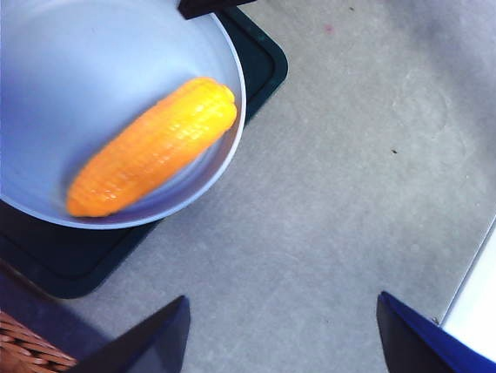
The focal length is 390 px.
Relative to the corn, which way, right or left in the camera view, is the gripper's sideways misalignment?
right
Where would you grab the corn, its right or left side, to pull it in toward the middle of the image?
right
